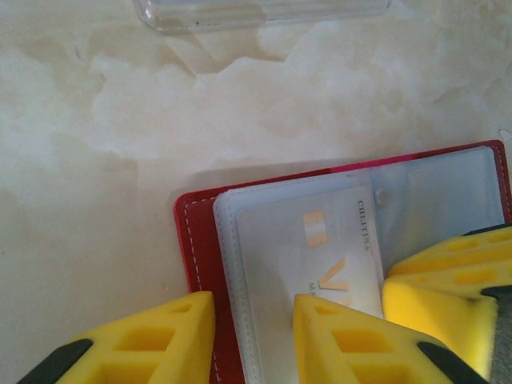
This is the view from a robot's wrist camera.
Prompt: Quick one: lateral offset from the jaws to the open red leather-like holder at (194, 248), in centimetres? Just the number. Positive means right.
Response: -1.8

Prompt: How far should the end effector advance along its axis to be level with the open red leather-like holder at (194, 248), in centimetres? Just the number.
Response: 0.9

